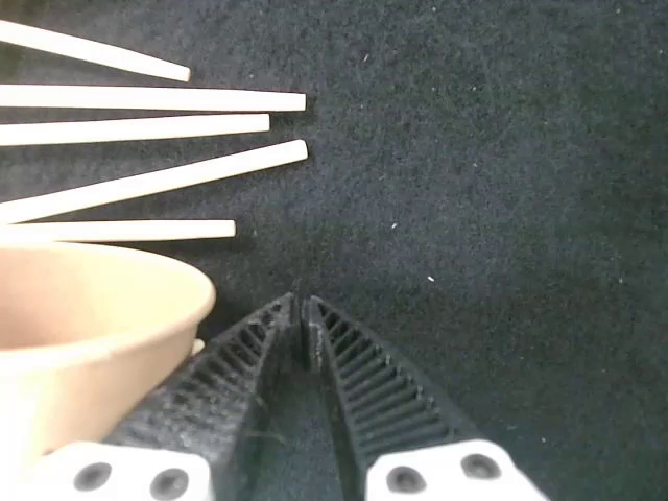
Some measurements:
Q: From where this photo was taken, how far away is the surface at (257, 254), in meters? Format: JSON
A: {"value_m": 0.158}
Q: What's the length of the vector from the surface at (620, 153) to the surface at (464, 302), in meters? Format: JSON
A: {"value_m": 0.069}
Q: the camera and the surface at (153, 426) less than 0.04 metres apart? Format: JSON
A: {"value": false}
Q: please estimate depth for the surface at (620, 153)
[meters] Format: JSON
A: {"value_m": 0.155}
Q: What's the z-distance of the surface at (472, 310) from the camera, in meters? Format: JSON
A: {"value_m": 0.160}
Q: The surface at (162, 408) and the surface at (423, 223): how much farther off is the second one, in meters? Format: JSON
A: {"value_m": 0.066}
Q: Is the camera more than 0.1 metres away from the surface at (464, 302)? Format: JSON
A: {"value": true}
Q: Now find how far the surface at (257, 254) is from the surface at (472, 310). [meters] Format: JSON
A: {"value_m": 0.075}
